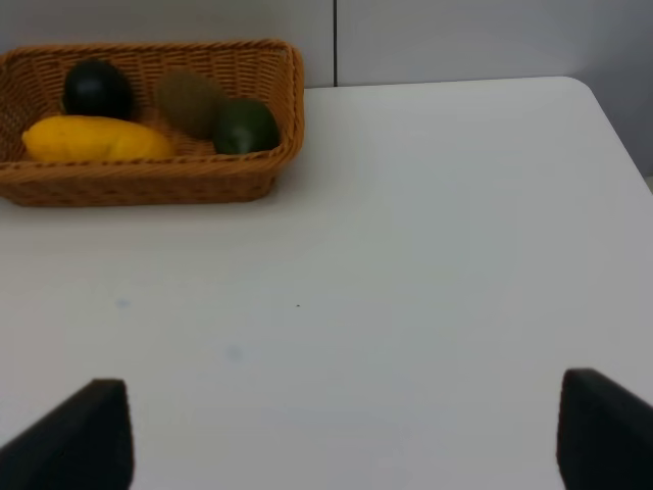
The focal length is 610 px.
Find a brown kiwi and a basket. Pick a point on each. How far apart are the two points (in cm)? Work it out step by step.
Brown kiwi: pixel (189, 99), depth ~ 54.9 cm
Basket: pixel (263, 70), depth ~ 60.2 cm
Gap in the image plane ~ 7.3 cm
Depth gap = 60.2 - 54.9 = 5.3 cm
Total distance = sqrt(gap in the image plane**2 + depth gap**2) = sqrt(7.3**2 + 5.3**2) = 9.0 cm
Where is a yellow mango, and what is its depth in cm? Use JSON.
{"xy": [59, 138], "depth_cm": 48.7}
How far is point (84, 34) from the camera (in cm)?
60.6
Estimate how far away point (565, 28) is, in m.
0.602
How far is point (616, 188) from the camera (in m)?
0.513
